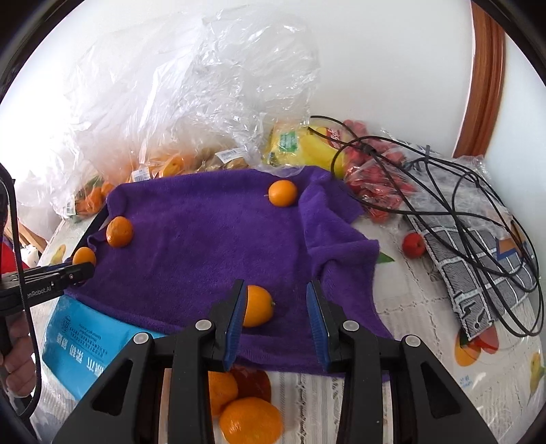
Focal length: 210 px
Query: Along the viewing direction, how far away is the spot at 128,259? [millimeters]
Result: Maybe 214 mm.
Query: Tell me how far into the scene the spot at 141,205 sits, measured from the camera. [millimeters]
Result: 283 mm or so.
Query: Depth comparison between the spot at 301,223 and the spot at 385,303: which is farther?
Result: The spot at 301,223 is the farther one.
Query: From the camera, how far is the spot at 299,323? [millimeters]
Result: It's roughly 156 mm from the lens.
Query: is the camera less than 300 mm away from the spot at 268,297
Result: yes
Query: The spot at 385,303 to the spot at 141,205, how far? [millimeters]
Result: Around 353 mm.
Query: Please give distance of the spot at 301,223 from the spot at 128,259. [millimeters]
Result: 218 mm or so.
